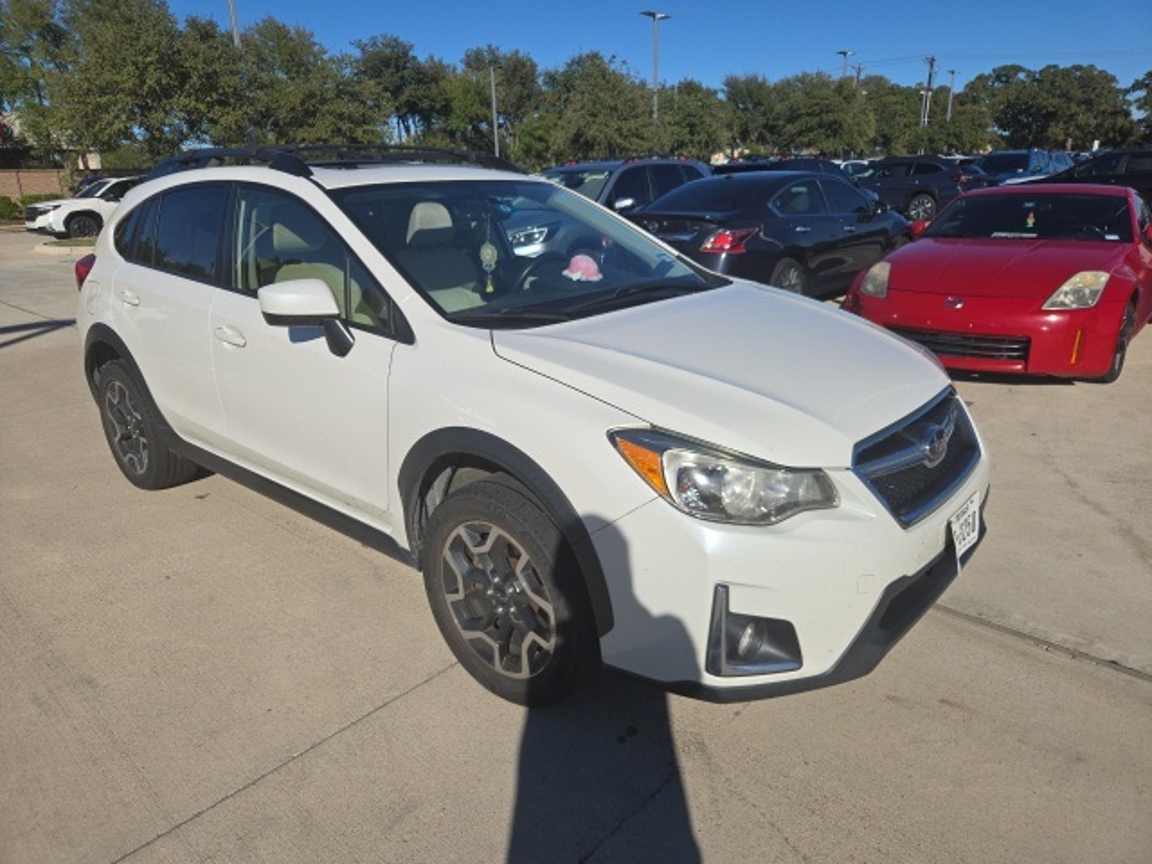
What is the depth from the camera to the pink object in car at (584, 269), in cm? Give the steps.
Edge pixels: (562, 271), (600, 271)
Actual size across the view ~ 15.4 cm
Size in pixels = 600 - 562 = 38 px
Focal length ~ 850 px
Depth = focal length * actual size / size in pixels = 850 * 15.4 / 38 = 344.5 cm
